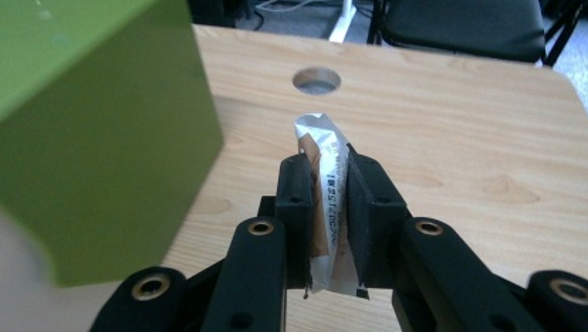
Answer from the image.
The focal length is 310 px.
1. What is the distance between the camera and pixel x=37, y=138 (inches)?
4.2 in
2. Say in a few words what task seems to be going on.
Gripping a small packet above a table.
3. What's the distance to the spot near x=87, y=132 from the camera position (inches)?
4.9 in
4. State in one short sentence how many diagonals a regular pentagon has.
A regular pentagon has five diagonals.
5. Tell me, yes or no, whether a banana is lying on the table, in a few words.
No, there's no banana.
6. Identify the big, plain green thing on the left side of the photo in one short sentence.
It looks like a green box or bin with flat sides.
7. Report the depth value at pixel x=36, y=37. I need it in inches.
5.1 in
